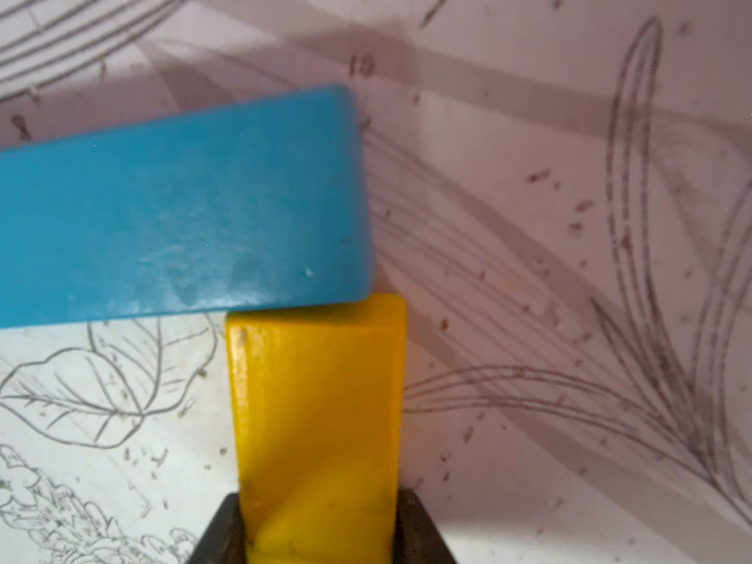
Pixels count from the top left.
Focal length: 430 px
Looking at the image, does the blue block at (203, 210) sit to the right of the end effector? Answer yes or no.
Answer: No.
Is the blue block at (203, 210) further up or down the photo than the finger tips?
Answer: Up.
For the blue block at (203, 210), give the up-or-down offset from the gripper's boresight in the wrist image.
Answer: 6.6 cm up.
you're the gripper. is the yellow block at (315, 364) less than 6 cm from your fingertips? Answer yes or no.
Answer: Yes.
